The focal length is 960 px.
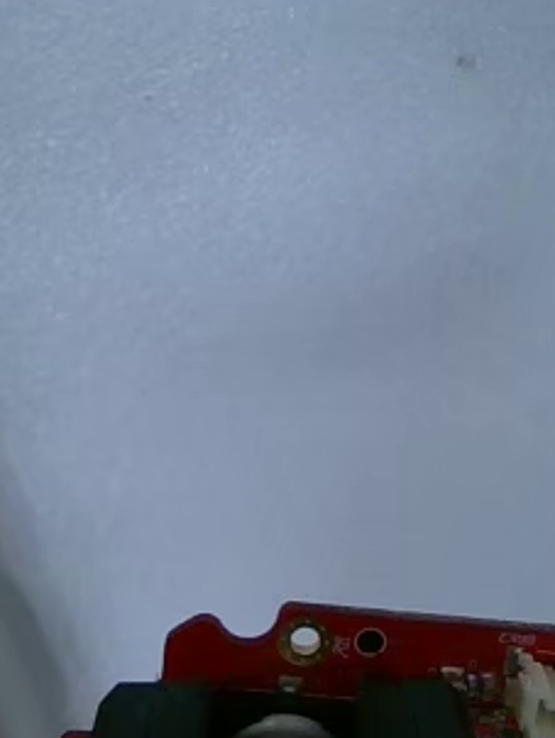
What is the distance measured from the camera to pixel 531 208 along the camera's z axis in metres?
0.174

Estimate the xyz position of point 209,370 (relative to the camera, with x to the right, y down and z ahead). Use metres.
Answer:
(-0.013, 0.000, 0.180)

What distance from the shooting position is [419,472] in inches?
7.76

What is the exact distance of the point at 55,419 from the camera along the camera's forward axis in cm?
18.0

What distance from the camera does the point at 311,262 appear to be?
17.3 cm

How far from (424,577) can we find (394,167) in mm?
91

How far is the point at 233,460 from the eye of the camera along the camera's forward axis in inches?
7.46

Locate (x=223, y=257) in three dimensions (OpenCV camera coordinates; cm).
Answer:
(-1.0, -2.0, 17.0)

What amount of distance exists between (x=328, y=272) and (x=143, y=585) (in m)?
0.076

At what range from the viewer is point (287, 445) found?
0.190m

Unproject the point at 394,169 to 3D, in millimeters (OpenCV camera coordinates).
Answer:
(21, -35, 167)

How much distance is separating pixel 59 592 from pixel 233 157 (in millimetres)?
95

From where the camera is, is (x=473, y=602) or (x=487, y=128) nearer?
(x=487, y=128)

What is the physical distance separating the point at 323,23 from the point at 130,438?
3.31 inches

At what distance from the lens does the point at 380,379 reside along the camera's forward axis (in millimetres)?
186

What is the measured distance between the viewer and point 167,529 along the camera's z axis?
0.195 m

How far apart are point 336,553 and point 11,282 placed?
0.284ft

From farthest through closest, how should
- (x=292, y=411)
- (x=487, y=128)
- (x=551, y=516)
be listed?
1. (x=551, y=516)
2. (x=292, y=411)
3. (x=487, y=128)

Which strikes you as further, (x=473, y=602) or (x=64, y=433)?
(x=473, y=602)

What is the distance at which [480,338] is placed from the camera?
0.185 m

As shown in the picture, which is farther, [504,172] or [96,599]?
[96,599]

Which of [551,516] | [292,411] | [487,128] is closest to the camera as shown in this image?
[487,128]

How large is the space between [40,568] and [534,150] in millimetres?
123
